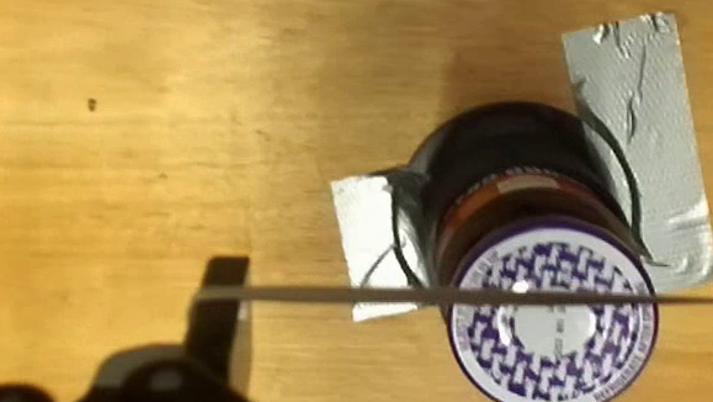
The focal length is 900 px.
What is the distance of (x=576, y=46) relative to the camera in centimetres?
40.7

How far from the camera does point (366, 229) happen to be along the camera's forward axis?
1.423 ft

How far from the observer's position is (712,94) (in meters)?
0.409

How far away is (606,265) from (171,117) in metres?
0.226

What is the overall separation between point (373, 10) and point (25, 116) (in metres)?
0.176

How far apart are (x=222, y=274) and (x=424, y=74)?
0.284 m

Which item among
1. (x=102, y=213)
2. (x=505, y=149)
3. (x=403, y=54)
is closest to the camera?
(x=505, y=149)

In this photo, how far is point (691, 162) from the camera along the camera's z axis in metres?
0.417

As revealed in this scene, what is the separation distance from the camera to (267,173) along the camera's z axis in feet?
1.415

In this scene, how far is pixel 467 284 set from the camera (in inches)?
11.42

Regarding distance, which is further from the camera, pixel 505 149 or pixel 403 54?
pixel 403 54

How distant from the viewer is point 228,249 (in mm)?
442

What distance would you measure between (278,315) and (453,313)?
0.174m

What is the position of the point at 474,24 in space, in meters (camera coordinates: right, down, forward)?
(0.053, -0.080, 0.408)

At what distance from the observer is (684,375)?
0.443m

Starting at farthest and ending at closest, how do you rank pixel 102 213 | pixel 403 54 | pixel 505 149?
pixel 102 213 → pixel 403 54 → pixel 505 149

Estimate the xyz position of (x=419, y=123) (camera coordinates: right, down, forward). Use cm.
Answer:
(2.9, -3.6, 42.1)

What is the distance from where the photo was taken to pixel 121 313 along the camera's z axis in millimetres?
454

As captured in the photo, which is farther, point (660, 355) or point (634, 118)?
point (660, 355)

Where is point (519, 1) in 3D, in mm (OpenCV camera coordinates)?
(73, -89, 404)

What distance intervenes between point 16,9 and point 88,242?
0.386 ft

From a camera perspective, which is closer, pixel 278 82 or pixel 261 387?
pixel 278 82

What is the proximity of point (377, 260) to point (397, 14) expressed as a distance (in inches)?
4.63
